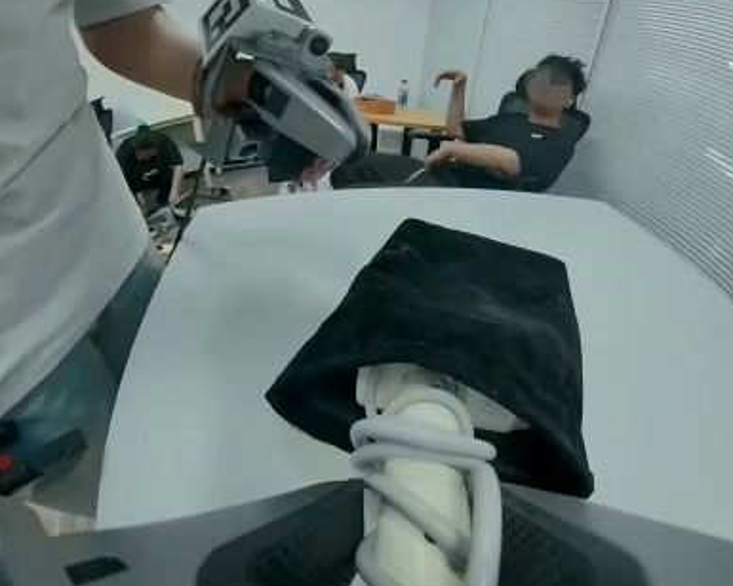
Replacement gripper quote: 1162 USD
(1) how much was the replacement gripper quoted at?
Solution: 1162 USD
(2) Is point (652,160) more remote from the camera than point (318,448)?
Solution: yes
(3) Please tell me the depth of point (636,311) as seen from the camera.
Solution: 30.2 centimeters
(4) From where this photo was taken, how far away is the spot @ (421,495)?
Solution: 8.2 centimeters
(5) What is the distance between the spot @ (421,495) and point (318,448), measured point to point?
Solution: 13.3 centimeters
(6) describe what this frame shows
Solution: A wrist-camera view of a black fabric pouch on a white table with a white cord-wrapped object at its opening, while people stand and sit around the office behind it.
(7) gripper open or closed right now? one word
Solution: Open
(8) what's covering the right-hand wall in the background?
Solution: Horizontal blinds
